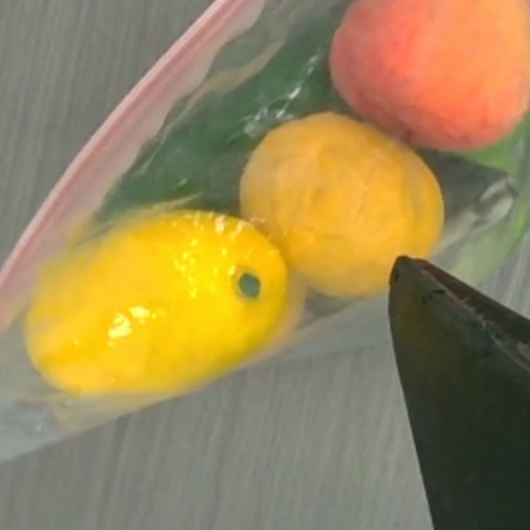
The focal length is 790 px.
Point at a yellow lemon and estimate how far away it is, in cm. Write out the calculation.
Location: (345, 199)
Edge pixels: (284, 250), (402, 146)
Apparent size = √((402 − 284)² + (250 − 146)²) = 157 px
True size ≈ 4.9 cm
Distance = focal length × true size ÷ apparent size = 790 × 4.9 ÷ 157 = 24.7 cm
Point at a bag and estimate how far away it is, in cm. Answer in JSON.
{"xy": [353, 115], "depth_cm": 24.5}
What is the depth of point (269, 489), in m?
0.456
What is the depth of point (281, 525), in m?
0.454
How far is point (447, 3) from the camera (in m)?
0.225
